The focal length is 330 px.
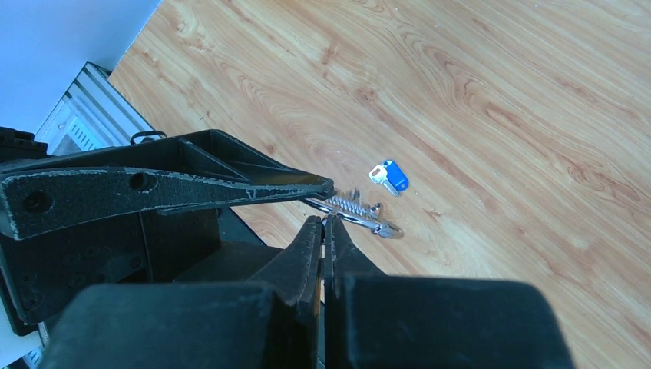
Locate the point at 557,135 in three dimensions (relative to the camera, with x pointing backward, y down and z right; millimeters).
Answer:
(-420, -60, 303)

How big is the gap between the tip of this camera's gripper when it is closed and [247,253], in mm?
61

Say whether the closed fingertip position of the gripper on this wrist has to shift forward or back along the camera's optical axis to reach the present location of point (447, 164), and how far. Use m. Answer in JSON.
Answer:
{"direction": "forward", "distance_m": 0.303}

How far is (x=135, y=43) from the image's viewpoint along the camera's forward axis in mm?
600

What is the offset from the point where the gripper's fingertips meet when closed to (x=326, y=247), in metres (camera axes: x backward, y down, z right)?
(0.045, 0.002, 0.007)

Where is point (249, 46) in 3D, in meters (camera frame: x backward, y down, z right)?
(-0.539, -0.223, -0.119)

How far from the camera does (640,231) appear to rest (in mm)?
393

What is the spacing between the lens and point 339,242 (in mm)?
106

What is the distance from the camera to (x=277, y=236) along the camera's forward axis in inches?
20.12

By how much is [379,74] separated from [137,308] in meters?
0.49

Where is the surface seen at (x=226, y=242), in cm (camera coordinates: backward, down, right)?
(-20.7, 3.8, -6.0)

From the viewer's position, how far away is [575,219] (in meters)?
0.41

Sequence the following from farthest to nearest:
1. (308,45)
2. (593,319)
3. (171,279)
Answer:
(308,45), (593,319), (171,279)

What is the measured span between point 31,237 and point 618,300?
55.5cm

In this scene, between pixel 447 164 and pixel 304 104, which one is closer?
pixel 447 164

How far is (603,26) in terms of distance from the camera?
0.41 meters

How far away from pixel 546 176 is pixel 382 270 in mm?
247

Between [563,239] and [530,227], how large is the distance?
0.130ft

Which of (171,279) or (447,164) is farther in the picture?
(447,164)

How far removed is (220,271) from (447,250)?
35.5 cm

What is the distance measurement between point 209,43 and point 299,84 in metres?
0.18

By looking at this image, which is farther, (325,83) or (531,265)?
(325,83)

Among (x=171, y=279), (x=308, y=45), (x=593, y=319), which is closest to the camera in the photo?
(x=171, y=279)

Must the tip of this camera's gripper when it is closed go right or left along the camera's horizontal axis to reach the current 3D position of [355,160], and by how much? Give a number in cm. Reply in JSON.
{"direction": "right", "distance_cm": 5.5}

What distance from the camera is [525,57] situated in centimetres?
43.3

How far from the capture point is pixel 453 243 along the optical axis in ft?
1.46

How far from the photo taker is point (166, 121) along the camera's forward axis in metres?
0.57
